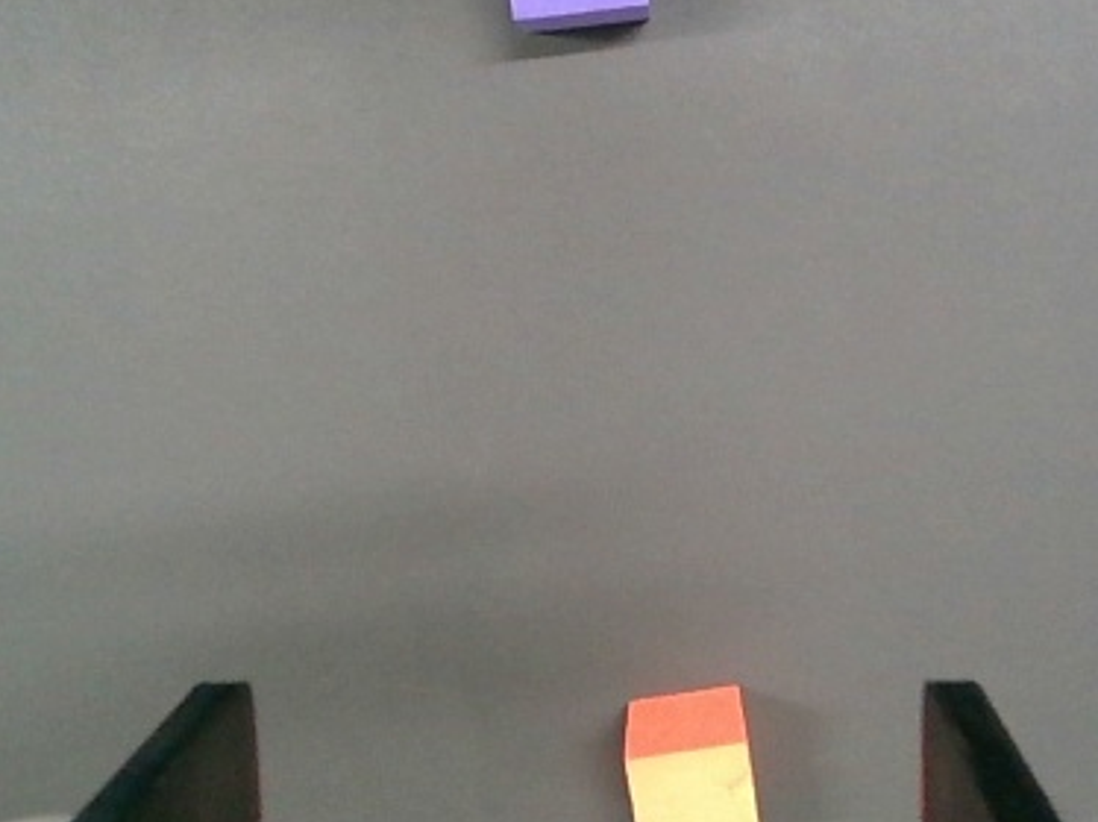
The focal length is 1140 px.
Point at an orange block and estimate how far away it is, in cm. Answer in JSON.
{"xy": [688, 750], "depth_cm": 55.6}
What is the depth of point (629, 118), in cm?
56.6
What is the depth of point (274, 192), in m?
0.58
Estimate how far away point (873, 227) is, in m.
0.57
